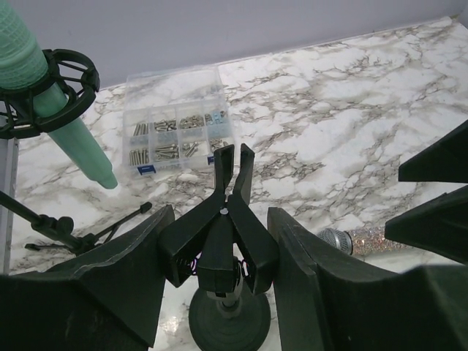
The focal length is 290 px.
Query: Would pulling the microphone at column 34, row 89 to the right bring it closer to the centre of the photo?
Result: Yes.
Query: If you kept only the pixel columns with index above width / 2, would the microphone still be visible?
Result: No.
